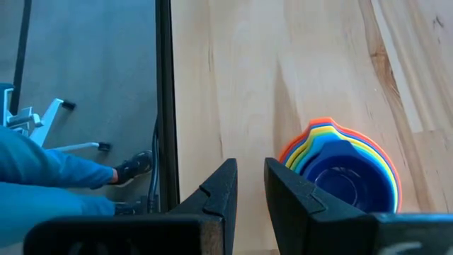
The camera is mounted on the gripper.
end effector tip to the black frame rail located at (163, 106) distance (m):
0.191
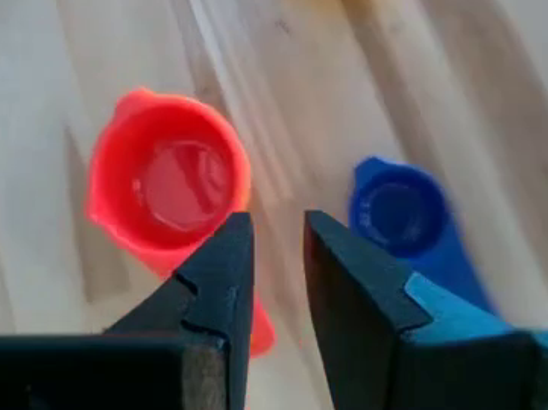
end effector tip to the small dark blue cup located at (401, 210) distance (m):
0.189
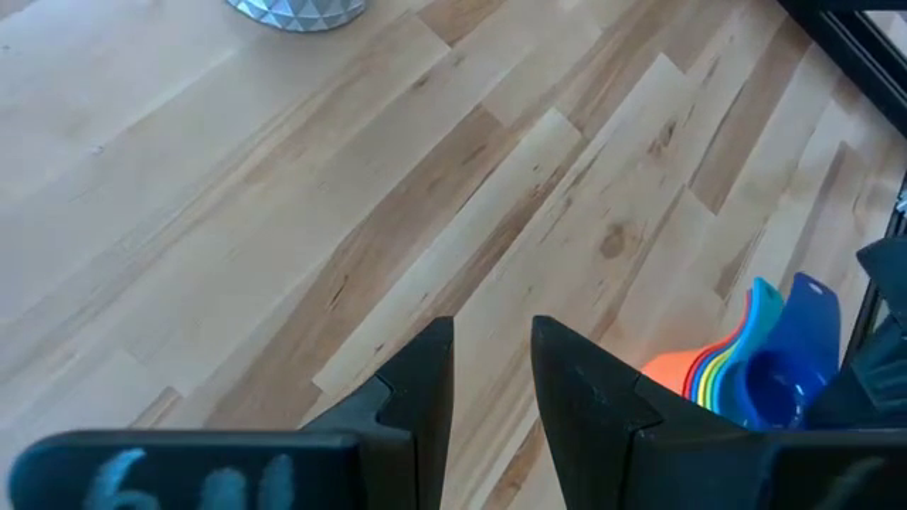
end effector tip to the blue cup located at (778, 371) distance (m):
0.278
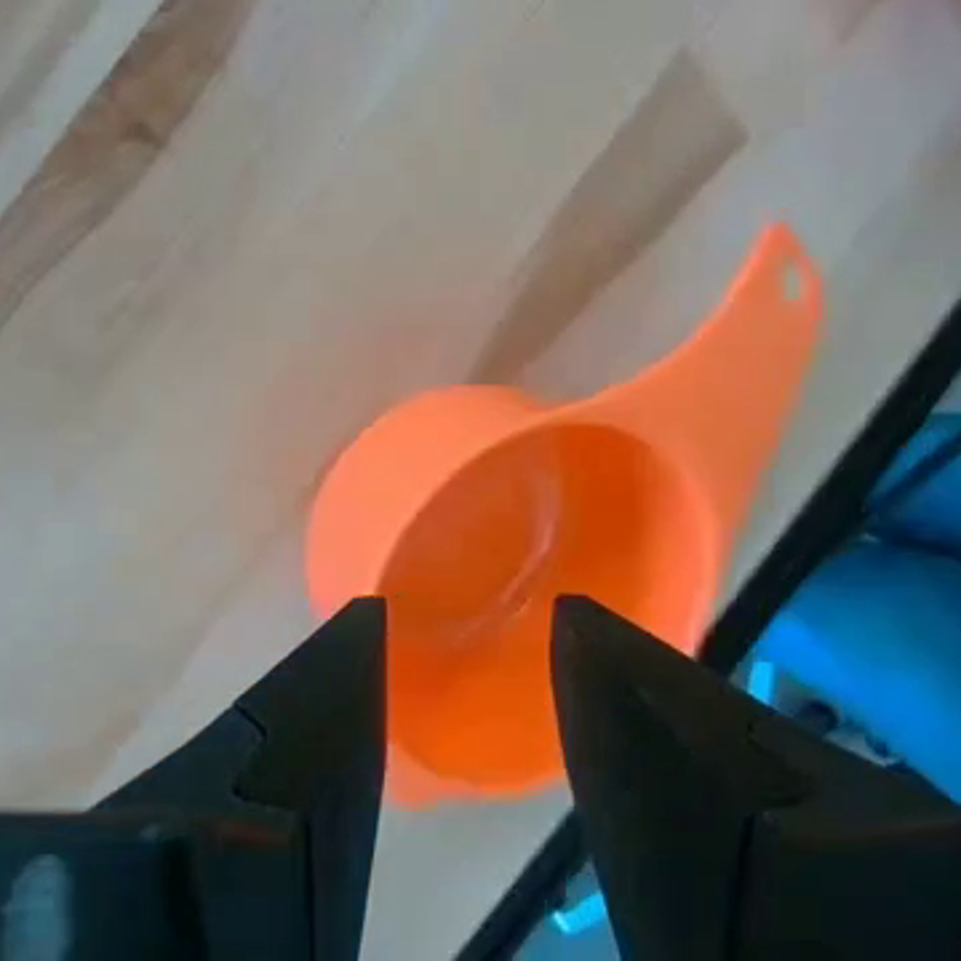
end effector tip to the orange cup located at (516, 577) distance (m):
0.114
